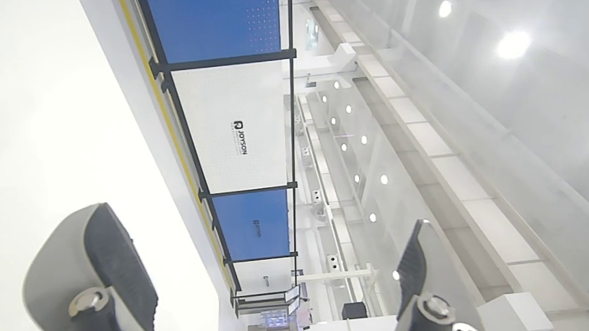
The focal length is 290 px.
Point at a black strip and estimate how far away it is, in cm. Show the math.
Pixel: (282, 54)
Opposite edges: (158, 68), (296, 53)
Size in pixels = √((296 - 158)² + (68 - 53)²) = 139 px
True size ≈ 81.4 cm
Depth = focal length · true size / size in pixels = 290 · 81.4 / 139 = 169.8 cm
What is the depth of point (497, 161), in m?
3.616
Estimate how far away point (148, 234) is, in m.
0.447
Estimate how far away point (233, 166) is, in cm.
218.8
